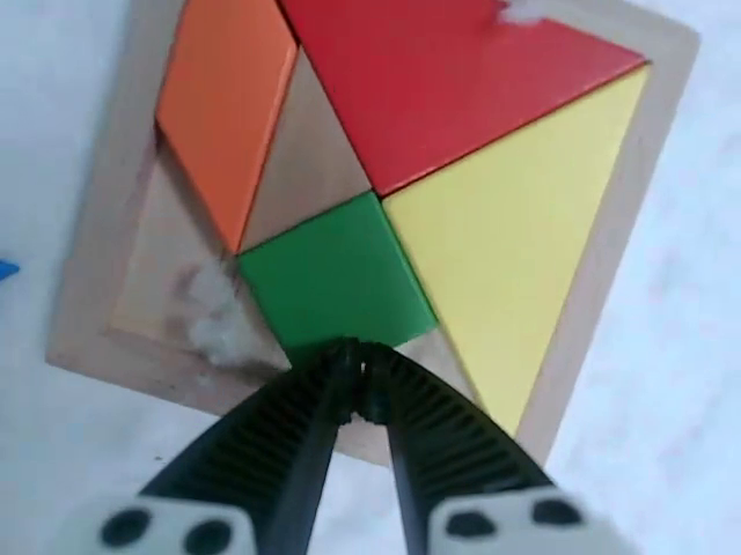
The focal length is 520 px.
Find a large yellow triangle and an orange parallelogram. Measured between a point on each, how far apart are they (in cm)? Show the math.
Large yellow triangle: pixel (521, 244), depth ≈ 11.9 cm
Orange parallelogram: pixel (226, 110), depth ≈ 11.0 cm
Gap across the image ≈ 7.0 cm
Depth gap = 11.9 − 11.0 = 0.9 cm
Total distance = √(gap across the image² + depth gap²) = √(7.0² + 0.9²) = 7.1 cm
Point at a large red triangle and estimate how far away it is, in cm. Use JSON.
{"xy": [439, 80], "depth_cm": 11.2}
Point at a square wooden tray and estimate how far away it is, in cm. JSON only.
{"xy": [110, 197], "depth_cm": 11.3}
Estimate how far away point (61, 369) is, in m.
0.12
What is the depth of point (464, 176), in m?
0.12
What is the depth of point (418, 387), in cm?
10.7
